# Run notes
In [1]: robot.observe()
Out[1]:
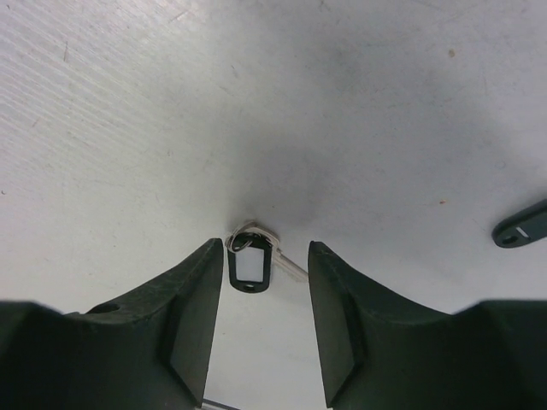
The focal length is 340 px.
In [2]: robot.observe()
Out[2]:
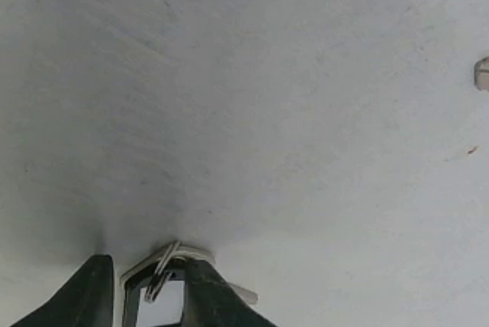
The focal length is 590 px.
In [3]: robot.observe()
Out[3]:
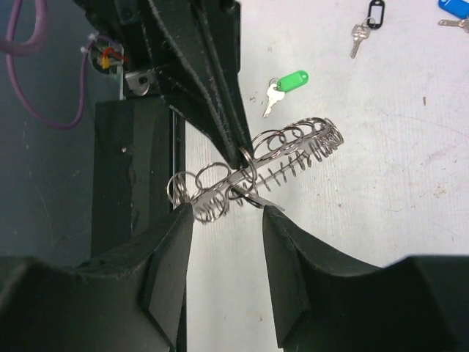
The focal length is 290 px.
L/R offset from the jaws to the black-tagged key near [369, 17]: 20 centimeters right.
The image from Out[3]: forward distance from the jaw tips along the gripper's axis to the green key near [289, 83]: 30 centimeters.
